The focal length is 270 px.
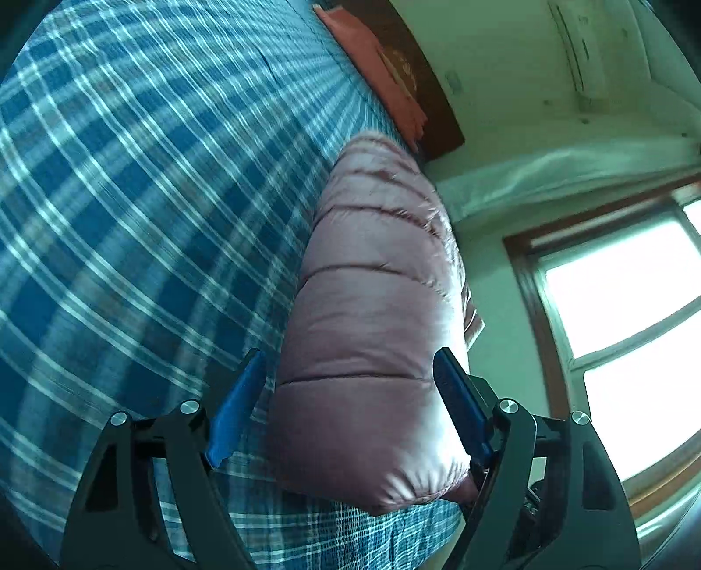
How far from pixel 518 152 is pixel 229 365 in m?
1.922

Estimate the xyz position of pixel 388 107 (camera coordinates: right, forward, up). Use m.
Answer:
(0.181, 1.110, 0.867)

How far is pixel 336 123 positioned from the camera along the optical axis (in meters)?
0.416

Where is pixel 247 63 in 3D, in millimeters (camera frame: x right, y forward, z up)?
(-121, 217, 257)

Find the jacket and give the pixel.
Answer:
(377,316)

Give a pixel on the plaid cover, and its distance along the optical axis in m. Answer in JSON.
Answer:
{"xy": [132, 219], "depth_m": 0.100}

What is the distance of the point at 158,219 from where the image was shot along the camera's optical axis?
0.116 meters

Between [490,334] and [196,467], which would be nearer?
[196,467]

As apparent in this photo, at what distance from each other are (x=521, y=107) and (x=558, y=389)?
76.08 inches

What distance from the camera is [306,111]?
1.058 feet

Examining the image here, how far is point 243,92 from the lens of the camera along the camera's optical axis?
0.204m

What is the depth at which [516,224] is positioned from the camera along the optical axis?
3.431 ft

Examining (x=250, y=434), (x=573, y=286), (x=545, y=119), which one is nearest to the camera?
(x=250, y=434)

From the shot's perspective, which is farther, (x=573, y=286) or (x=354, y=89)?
(x=573, y=286)

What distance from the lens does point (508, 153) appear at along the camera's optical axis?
1406 millimetres

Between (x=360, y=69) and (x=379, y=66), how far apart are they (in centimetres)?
14.7

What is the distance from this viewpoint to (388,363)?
0.124m

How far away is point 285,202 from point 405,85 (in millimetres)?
1352

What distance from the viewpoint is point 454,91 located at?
1428 mm
